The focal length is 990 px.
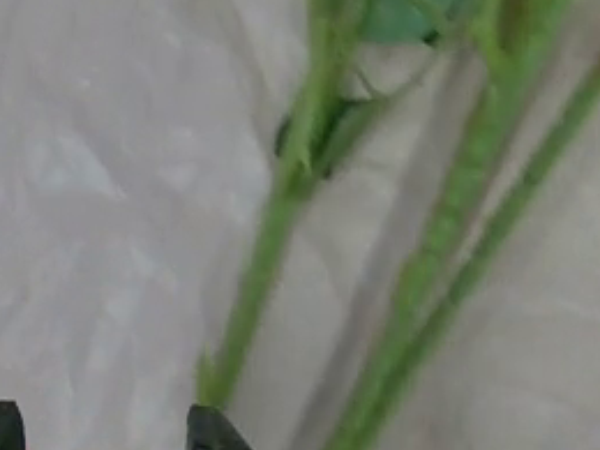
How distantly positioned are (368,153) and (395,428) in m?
0.059

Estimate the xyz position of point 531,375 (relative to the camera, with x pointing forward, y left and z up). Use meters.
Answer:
(0.217, -0.048, -0.032)

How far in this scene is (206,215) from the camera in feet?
0.716

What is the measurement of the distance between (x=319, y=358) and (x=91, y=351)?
0.050 meters

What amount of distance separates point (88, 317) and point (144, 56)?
5.9 centimetres

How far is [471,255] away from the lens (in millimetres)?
219

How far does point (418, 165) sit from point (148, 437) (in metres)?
0.083

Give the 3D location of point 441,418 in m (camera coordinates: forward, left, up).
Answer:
(0.216, -0.029, -0.042)

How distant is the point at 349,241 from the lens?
219 millimetres

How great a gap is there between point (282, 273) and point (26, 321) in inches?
2.28

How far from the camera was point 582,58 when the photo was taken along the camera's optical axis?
22.2 centimetres

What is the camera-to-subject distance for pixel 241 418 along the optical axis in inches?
8.49

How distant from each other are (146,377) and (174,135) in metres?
0.054

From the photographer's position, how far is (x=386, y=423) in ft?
0.709

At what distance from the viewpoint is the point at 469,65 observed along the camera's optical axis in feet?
0.727

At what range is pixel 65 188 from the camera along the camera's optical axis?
218 mm

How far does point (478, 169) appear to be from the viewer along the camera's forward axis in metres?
0.219

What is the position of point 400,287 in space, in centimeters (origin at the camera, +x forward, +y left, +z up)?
(21.8, -2.0, -1.4)
